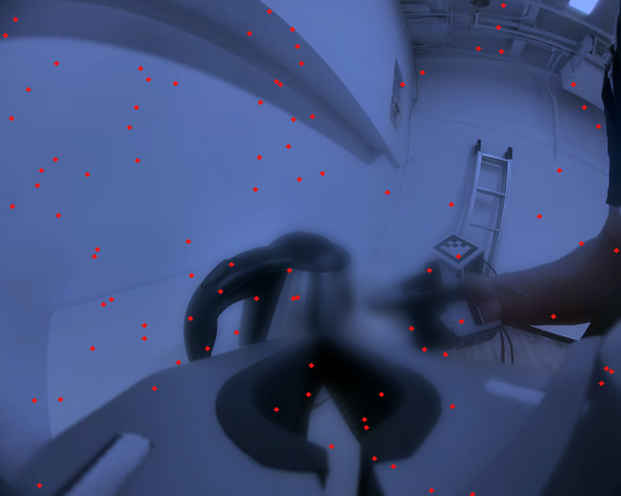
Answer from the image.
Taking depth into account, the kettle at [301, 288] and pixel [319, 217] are 86 cm apart.
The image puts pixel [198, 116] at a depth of 37 cm.
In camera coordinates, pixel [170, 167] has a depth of 36 cm.
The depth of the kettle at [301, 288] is 16 cm.
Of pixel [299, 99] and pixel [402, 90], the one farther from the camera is pixel [402, 90].
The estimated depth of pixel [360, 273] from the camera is 188 cm.
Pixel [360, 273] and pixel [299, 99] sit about 164 cm from each other.
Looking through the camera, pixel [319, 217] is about 99 cm away.
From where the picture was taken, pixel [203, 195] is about 46 cm away.
